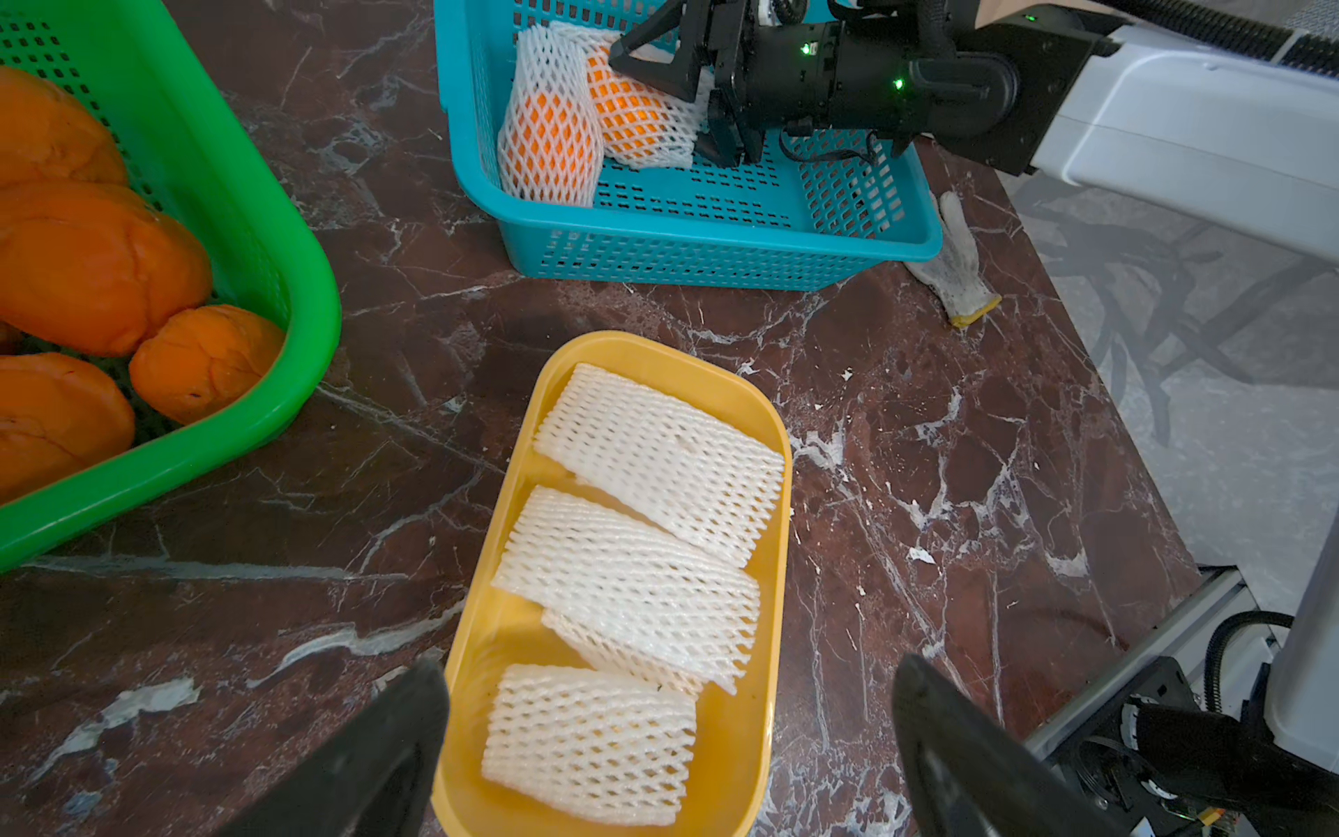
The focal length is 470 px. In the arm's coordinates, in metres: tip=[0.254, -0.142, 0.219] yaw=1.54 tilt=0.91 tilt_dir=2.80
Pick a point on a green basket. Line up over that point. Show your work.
Green basket: at (109, 47)
Spot straight below the gripper: (534, 641)
Gap right in the image: about -0.245 m
Gap up in the image: about 0.265 m
Image right, in the arm's axes = (cos(yaw), sin(yaw)) = (cos(1.54), sin(1.54)) = (0.031, 1.000)
Image up, in the arm's axes = (-sin(yaw), cos(yaw)) = (-1.000, 0.031)
Move = gap right * image right + gap up * image up = -0.245 * (0.031, 1.000) + 0.265 * (-1.000, 0.031) = (-0.273, -0.237) m
New position = tip + move = (0.254, -0.142) + (-0.273, -0.237) = (-0.019, -0.379) m
Distance to move = sqrt((-0.273)^2 + (-0.237)^2) = 0.362 m
Lined up before moving (within 0.02 m)? 0.362 >= 0.02, so no
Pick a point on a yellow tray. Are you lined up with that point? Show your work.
Yellow tray: at (662, 364)
Spot straight below the gripper: (534, 641)
Gap right in the image: about 0.056 m
Gap up in the image: about 0.151 m
Image right, in the arm's axes = (cos(yaw), sin(yaw)) = (cos(1.54), sin(1.54)) = (0.031, 1.000)
Image up, in the arm's axes = (-sin(yaw), cos(yaw)) = (-1.000, 0.031)
Move = gap right * image right + gap up * image up = 0.056 * (0.031, 1.000) + 0.151 * (-1.000, 0.031) = (-0.149, 0.061) m
New position = tip + move = (0.254, -0.142) + (-0.149, 0.061) = (0.105, -0.081) m
Distance to move = sqrt((-0.149)^2 + 0.061^2) = 0.161 m
Lined up (within 0.02 m)? 0.161 >= 0.02, so no
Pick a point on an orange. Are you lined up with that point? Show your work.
Orange: at (216, 347)
Spot straight below the gripper: (534, 641)
Gap right in the image: about -0.157 m
Gap up in the image: about 0.116 m
Image right, in the arm's axes = (cos(yaw), sin(yaw)) = (cos(1.54), sin(1.54)) = (0.031, 1.000)
Image up, in the arm's axes = (-sin(yaw), cos(yaw)) = (-1.000, 0.031)
Move = gap right * image right + gap up * image up = -0.157 * (0.031, 1.000) + 0.116 * (-1.000, 0.031) = (-0.121, -0.153) m
New position = tip + move = (0.254, -0.142) + (-0.121, -0.153) = (0.133, -0.295) m
Distance to move = sqrt((-0.121)^2 + (-0.153)^2) = 0.195 m
Lined up (within 0.02 m)? 0.195 >= 0.02, so no
